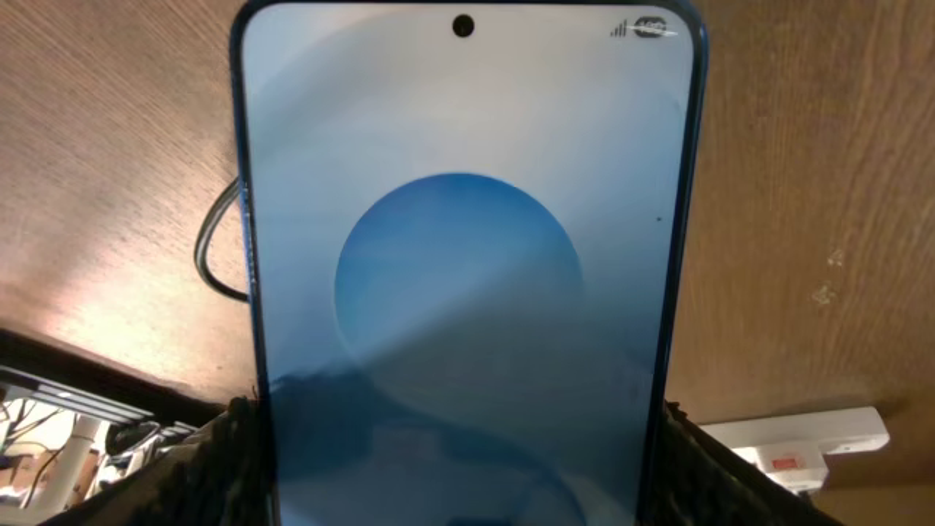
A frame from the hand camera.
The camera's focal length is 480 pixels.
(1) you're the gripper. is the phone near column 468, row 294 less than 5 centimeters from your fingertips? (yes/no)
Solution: yes
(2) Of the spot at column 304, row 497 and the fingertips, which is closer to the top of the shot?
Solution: the fingertips
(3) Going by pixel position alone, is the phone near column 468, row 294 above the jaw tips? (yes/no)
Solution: yes
